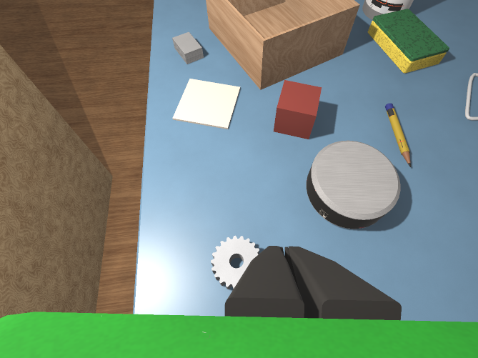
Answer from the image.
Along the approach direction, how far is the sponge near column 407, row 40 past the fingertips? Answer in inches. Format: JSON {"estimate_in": 12.2}
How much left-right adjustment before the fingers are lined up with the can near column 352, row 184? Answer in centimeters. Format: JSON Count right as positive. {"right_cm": 7.9}
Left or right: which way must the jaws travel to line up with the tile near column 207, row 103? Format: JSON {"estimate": "left"}
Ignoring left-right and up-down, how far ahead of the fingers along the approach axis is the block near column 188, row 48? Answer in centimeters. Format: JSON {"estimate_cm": 29.9}
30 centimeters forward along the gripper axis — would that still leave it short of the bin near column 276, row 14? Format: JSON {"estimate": true}
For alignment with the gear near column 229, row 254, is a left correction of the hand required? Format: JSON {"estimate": true}
